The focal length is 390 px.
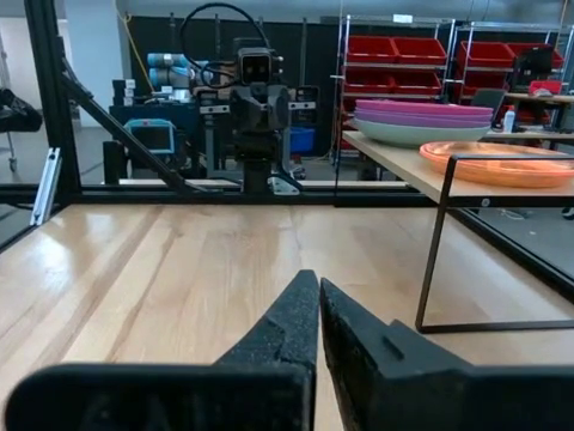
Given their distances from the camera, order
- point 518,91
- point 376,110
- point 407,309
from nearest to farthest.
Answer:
point 407,309 → point 376,110 → point 518,91

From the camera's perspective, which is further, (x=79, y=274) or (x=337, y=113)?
(x=337, y=113)

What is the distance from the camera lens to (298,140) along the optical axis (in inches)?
153.98

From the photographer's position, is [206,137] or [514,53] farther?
[514,53]

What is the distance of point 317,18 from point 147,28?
1.613m

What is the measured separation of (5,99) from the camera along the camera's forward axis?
2.800ft

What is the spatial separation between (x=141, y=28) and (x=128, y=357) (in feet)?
12.150

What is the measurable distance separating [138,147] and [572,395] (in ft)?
2.416

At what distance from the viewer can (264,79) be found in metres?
0.578

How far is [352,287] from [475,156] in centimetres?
21.1

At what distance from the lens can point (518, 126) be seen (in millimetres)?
3241

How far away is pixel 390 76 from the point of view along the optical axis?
13.002 feet

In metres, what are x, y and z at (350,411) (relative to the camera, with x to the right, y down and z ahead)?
(0.012, 0.038, 0.075)

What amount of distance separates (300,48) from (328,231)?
11.945ft

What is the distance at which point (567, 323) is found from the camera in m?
0.405

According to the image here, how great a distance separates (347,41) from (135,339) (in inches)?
158.38

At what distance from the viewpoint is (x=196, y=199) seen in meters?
0.729

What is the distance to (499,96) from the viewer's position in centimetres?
355.2

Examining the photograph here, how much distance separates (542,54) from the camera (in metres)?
3.678

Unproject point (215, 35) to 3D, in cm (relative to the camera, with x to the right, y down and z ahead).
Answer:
(-71.3, -179.0, 383.6)

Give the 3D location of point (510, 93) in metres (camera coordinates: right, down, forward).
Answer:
(2.021, -1.101, 3.579)

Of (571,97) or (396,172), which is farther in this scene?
(571,97)

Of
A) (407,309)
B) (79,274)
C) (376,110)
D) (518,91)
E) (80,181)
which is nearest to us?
(407,309)
